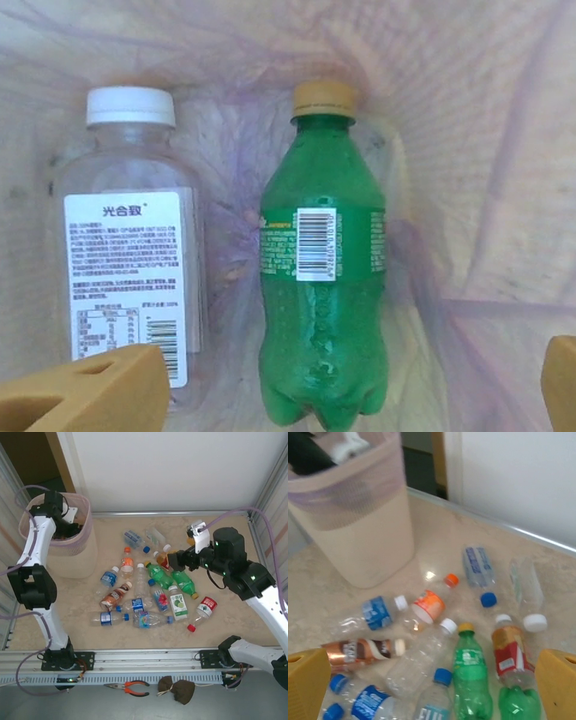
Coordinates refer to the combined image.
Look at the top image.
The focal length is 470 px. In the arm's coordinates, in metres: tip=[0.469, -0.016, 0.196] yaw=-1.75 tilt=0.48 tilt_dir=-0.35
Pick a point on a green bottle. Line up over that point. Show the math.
Green bottle: at (323, 312)
Where the gripper would land: (327, 272)
Gap right in the image ≈ -0.002 m
Gap up in the image ≈ -0.018 m
Image right, in the arm's axes = (cos(yaw), sin(yaw)) = (cos(-1.75), sin(-1.75)) = (-0.178, -0.984)
Image up, in the arm's axes = (-sin(yaw), cos(yaw)) = (0.984, -0.178)
Move = gap right × image right + gap up × image up = -0.002 × (-0.178, -0.984) + (-0.018) × (0.984, -0.178) = (-0.017, 0.005) m
New position = tip + move = (0.469, -0.016) + (-0.017, 0.005) = (0.452, -0.011) m
Distance to move = √((-0.017)² + 0.005²) = 0.018 m
Lined up before the move (within 0.02 m)? 0.018 < 0.02, so yes
